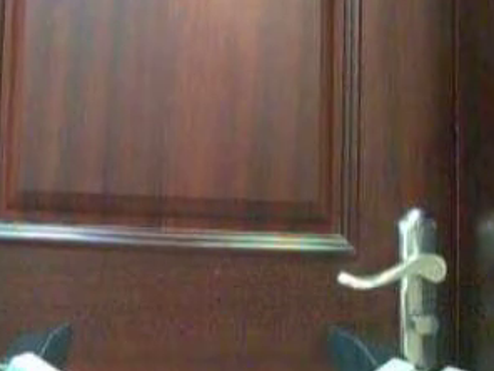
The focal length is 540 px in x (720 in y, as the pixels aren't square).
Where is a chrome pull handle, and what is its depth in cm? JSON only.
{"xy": [428, 266], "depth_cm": 58.1}
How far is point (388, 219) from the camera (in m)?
0.63
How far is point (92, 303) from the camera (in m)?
0.62
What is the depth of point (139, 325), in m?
0.62
